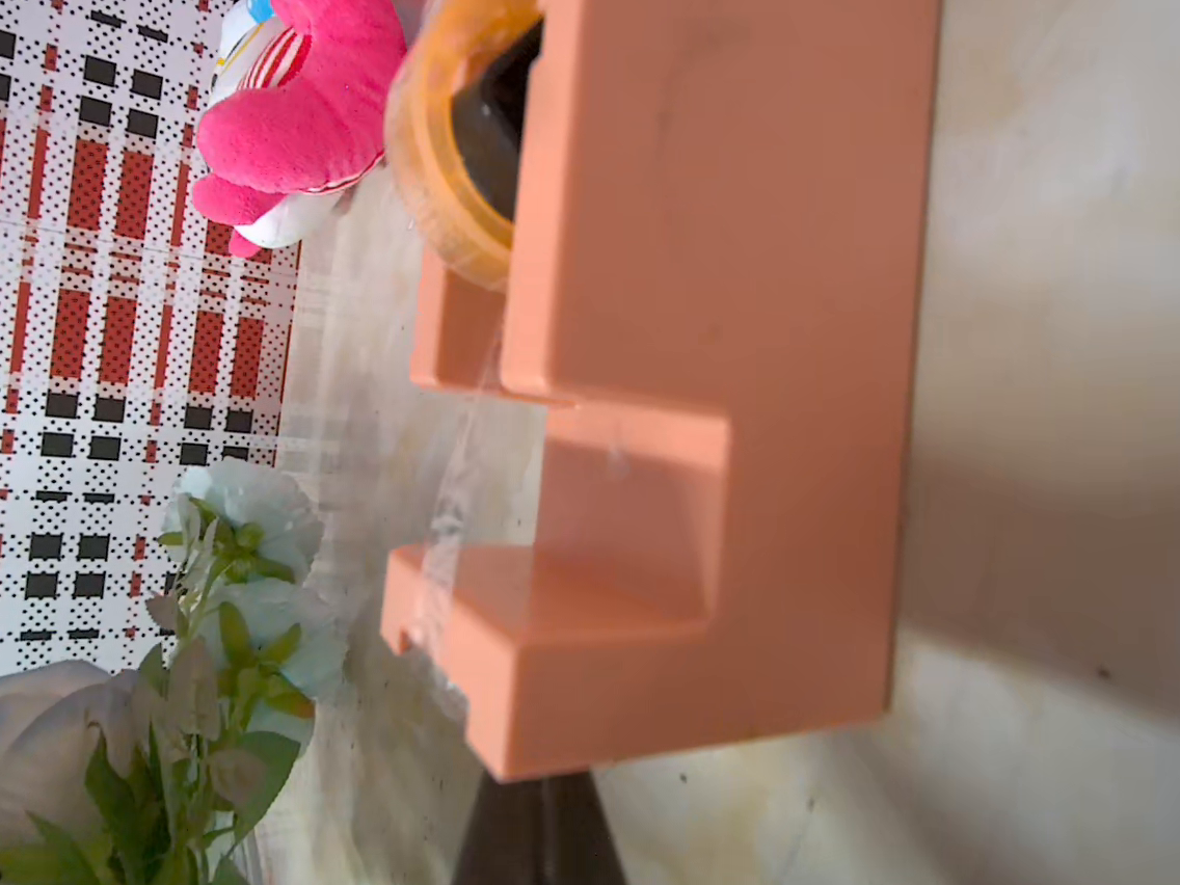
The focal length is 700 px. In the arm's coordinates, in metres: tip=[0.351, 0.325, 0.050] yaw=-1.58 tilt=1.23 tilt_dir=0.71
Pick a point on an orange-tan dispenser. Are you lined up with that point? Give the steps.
Orange-tan dispenser: at (713, 213)
Going straight down, the gripper lands at: (755, 769)
Offset right in the image ~ 0.043 m (measured in the arm's xy plane; from this camera angle, the point appears left of the landing spot)
Offset up in the image ~ 0.060 m
Image right, in the arm's axes = (cos(yaw), sin(yaw)) = (cos(-1.58), sin(-1.58)) = (-0.009, -1.000)
Image up, in the arm's axes = (-sin(yaw), cos(yaw)) = (1.000, -0.009)
Move = offset right * image right + offset up * image up = 0.043 * (-0.009, -1.000) + 0.060 * (1.000, -0.009) = (0.060, -0.044) m
New position = tip + move = (0.351, 0.325) + (0.060, -0.044) = (0.411, 0.281) m
Length of the move = sqrt(0.060**2 + (-0.044)**2) = 0.074 m
Lined up (within 0.02 m)? 0.074 >= 0.02, so no
